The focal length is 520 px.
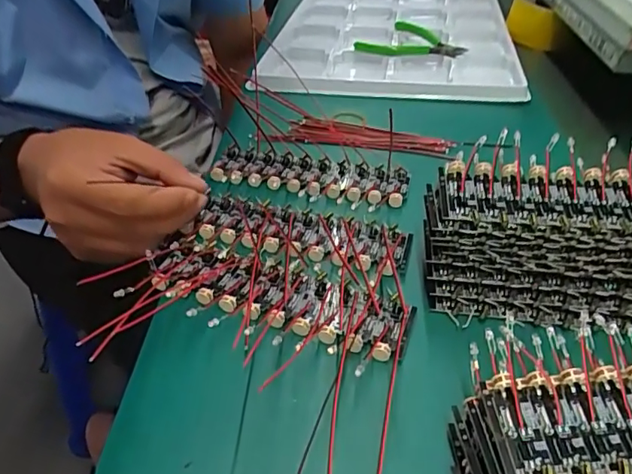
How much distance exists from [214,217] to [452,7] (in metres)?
0.595

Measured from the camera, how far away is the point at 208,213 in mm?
374

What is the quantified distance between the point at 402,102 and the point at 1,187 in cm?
36.7

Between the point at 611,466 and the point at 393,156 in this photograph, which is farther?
the point at 393,156

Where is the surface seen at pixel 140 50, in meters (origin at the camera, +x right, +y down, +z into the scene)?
(-0.207, -0.220, 0.616)

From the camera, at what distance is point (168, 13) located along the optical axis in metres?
0.673

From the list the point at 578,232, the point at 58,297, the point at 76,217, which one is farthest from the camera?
the point at 58,297

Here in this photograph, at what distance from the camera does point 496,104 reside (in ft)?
1.735

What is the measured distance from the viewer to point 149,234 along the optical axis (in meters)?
0.342

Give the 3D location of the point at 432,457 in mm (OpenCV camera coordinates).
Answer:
(55, 105, 248)

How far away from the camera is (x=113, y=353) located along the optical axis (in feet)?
2.159

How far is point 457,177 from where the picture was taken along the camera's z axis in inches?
12.02

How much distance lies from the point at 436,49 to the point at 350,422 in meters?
0.460

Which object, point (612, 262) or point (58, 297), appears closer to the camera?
point (612, 262)

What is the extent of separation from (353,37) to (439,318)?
1.562 ft

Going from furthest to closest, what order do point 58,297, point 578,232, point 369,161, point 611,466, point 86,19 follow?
1. point 58,297
2. point 86,19
3. point 369,161
4. point 578,232
5. point 611,466

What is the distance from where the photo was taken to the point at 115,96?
574 millimetres

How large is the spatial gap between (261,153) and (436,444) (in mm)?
270

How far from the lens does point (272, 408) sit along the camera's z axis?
0.264m

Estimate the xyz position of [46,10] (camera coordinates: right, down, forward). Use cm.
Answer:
(-25.8, -21.7, 49.9)

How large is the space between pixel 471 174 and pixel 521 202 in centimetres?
3.2

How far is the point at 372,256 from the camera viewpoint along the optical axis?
0.342 metres

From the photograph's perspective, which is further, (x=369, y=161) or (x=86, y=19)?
(x=86, y=19)
